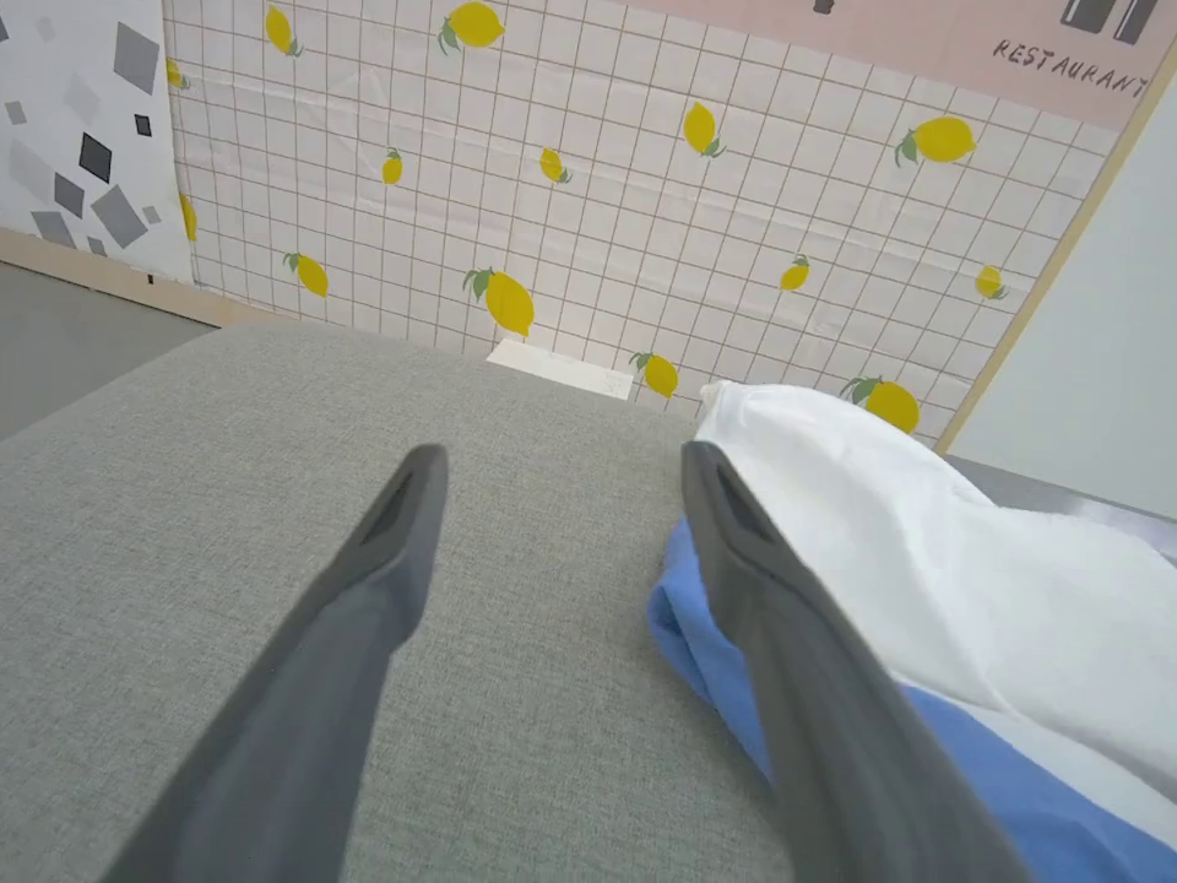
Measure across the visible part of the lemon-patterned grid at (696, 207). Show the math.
Physical size: about 126.3 cm
Endpoints: (173, 108), (1035, 272)
Size in the image = sqrt((1035 - 173)^2 + (272 - 108)^2) = 877 px
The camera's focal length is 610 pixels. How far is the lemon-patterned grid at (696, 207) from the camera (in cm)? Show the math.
Depth = focal length * physical size / size in the image = 610 * 126.3 / 877 = 87.8 cm
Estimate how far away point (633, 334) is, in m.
0.935
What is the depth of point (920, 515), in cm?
28.2
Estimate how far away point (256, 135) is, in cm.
92.8
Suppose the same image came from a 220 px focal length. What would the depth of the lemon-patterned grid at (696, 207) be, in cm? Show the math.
Depth = focal length * physical size / size in the image = 220 * 126.3 / 877 = 31.7 cm
